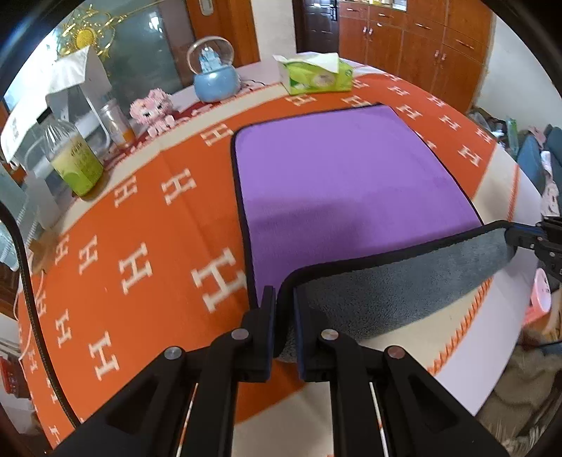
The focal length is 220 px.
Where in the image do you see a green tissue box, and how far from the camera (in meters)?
(316, 76), 0.319 meters

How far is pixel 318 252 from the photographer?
191 mm

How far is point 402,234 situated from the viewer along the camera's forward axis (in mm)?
191

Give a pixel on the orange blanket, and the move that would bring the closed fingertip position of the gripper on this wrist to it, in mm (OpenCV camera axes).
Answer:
[141,229], offset (-172, -46, 100)

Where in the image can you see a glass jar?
(114, 121)

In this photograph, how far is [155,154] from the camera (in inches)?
12.16

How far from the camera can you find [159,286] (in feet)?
0.629

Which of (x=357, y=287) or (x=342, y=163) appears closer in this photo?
(x=357, y=287)

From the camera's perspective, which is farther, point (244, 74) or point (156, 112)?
point (244, 74)

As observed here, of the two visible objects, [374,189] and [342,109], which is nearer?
[374,189]

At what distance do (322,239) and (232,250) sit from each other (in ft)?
0.283

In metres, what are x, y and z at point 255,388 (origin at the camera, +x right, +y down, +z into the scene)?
(-0.019, 0.120, 0.142)

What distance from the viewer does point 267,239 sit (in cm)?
20.2

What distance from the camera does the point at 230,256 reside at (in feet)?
0.660

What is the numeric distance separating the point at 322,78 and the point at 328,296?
0.394m

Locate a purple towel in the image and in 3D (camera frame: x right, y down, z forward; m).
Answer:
(344, 183), at (0.072, -0.061, 0.227)

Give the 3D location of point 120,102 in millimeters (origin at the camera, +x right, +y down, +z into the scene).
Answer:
(-485, -412, 424)

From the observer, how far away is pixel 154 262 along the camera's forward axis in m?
0.206

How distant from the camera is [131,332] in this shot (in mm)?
168

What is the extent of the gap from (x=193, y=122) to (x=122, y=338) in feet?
1.221

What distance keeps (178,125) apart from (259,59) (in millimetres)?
452

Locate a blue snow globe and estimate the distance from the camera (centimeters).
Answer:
(214,77), 33.6 centimeters

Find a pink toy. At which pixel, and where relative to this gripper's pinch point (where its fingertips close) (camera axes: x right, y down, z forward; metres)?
(155, 109), offset (-0.244, -0.288, 0.187)
